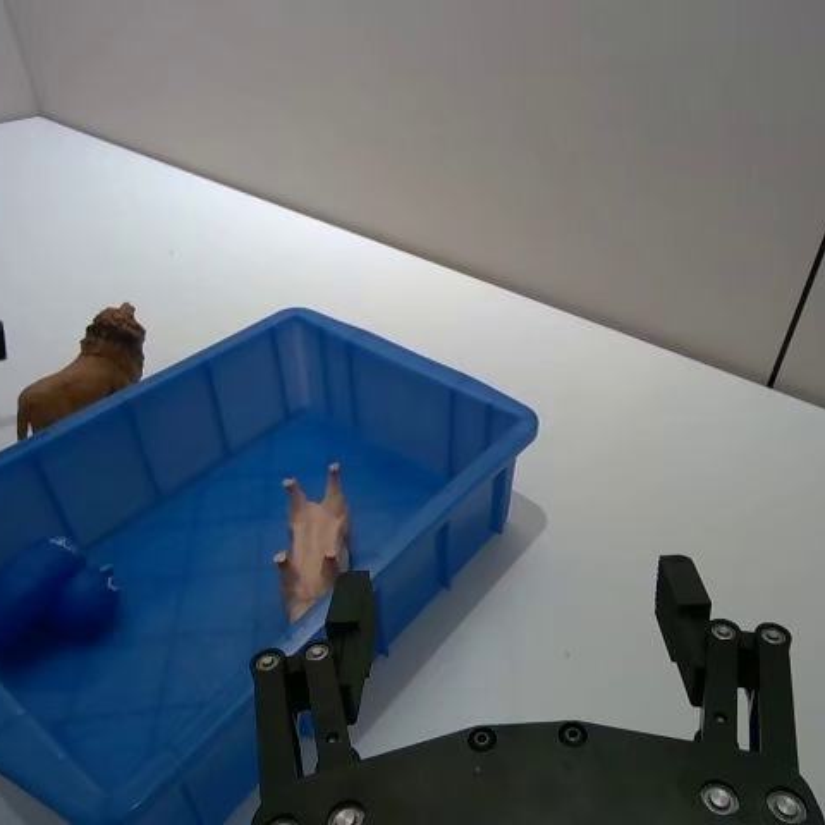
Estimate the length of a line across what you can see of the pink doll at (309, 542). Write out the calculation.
Real size ≈ 3.0 cm
Endpoints: (287, 542), (349, 542)
Size in the image = 349 - 287 = 62 px
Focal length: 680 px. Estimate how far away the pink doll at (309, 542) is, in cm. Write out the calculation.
Depth = focal length * real size / size in the image = 680 * 3.0 / 62 = 32.9 cm
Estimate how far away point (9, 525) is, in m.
0.299
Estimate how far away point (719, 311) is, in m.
0.513
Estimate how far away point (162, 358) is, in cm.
49.5
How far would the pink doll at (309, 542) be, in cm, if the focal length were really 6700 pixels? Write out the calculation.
Depth = focal length * real size / size in the image = 6700 * 3.0 / 62 = 324.2 cm
